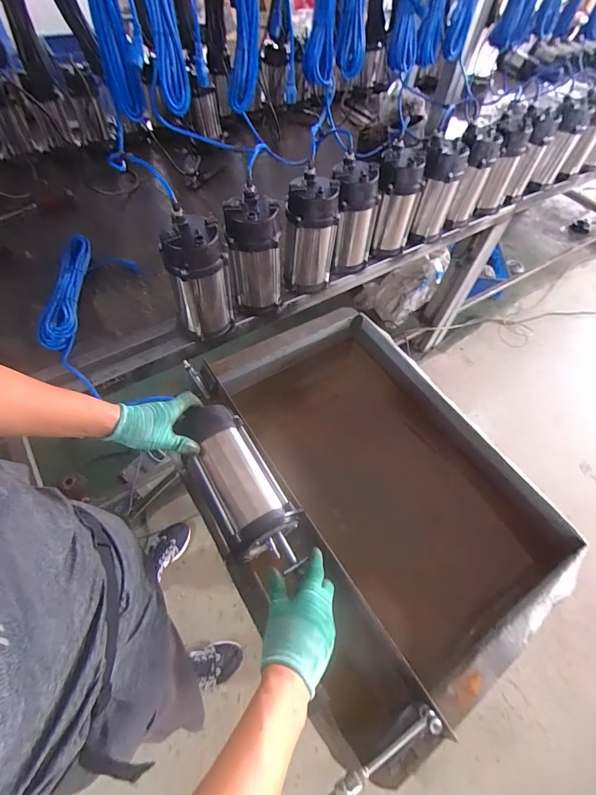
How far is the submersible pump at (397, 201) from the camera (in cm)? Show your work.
Endpoints: (401, 143), (390, 257)
Physical span ≈ 32.9 cm
Span in pixels = sqrt((401 - 390)^2 + (257 - 143)^2) = 115 px
Focal length ≈ 370 px
Distance = focal length * physical span / span in pixels = 370 * 32.9 / 115 = 105.9 cm
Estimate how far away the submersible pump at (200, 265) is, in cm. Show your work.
Endpoints: (180, 207), (214, 338)
Physical span ≈ 30.1 cm
Span in pixels = sqrt((214 - 180)^2 + (338 - 207)^2) = 135 px
Distance = focal length * physical span / span in pixels = 370 * 30.1 / 135 = 82.5 cm
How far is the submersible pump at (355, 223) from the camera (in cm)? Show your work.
Endpoints: (352, 155), (352, 274)
Physical span ≈ 32.1 cm
Span in pixels = 274 - 155 = 119 px
Distance = focal length * physical span / span in pixels = 370 * 32.1 / 119 = 99.8 cm
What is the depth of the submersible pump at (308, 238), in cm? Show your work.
Endpoints: (313, 166), (310, 293)
Physical span ≈ 32.3 cm
Span in pixels = sqrt((313 - 310)^2 + (293 - 166)^2) = 127 px
Distance = focal length * physical span / span in pixels = 370 * 32.3 / 127 = 94.1 cm
